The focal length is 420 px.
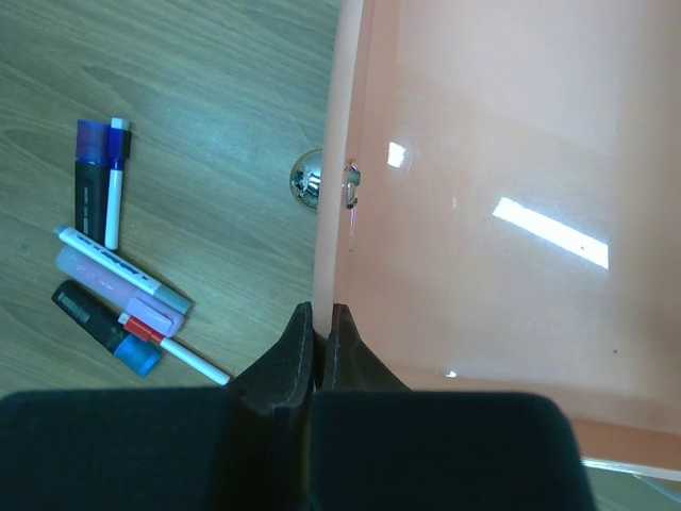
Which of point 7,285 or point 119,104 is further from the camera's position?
point 7,285

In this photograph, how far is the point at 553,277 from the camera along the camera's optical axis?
0.178 metres

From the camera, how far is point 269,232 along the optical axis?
351 millimetres

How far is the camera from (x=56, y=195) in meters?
0.357

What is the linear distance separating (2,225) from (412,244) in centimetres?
37.9

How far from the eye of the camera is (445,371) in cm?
18.8

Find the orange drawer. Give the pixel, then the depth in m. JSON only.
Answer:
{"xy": [479, 212], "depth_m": 0.175}

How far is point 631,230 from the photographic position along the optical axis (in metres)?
0.173

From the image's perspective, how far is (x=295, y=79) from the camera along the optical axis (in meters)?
0.333

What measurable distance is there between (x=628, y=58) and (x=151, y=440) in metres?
0.205

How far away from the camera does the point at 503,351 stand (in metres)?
0.185

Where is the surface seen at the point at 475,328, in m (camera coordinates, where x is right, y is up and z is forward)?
(0.058, -0.031, 0.183)

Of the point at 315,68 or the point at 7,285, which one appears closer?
the point at 315,68

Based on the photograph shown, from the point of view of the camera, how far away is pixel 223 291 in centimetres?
36.0

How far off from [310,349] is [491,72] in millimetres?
134

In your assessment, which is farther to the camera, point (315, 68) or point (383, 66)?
point (315, 68)

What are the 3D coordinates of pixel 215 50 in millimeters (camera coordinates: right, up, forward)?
(-103, 167, 333)

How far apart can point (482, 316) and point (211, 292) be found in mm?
250
